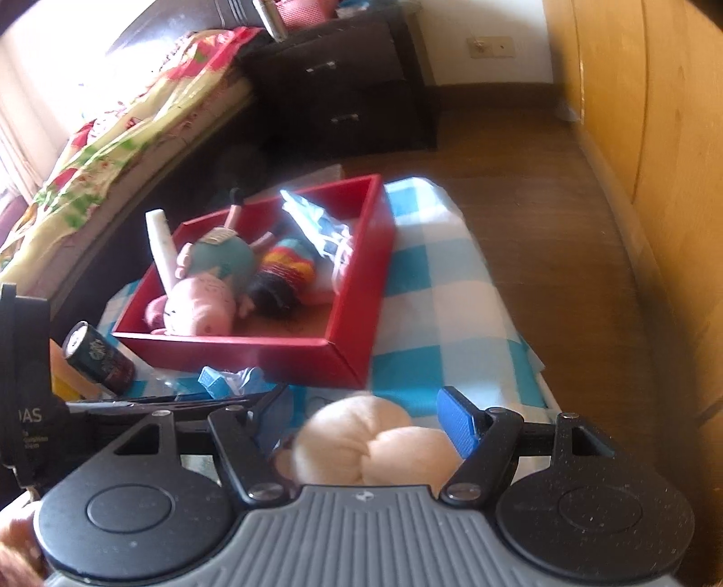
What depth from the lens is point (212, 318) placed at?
26.0 centimetres

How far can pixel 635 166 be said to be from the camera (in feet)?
1.319

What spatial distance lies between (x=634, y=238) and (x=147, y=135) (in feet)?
3.543

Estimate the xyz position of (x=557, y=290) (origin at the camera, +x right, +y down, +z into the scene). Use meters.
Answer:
(0.355, -0.044, 0.542)

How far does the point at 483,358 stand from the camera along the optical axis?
0.236m

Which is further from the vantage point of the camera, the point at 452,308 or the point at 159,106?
the point at 159,106

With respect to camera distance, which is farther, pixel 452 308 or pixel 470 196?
pixel 470 196

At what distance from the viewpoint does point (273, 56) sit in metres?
0.775

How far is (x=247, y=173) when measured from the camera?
955 millimetres

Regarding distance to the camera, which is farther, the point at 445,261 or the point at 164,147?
the point at 164,147

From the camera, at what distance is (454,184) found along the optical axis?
2.657 ft

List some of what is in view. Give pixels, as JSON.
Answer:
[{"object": "cream plush", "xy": [362, 443]}]

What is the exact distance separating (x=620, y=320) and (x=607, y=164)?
1.240 ft

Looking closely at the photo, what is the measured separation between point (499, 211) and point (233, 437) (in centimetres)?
76.9

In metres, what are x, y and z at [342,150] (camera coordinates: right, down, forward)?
(-0.071, -0.554, 1.042)

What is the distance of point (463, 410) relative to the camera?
10.4 centimetres

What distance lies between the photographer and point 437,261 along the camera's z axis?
0.301 metres
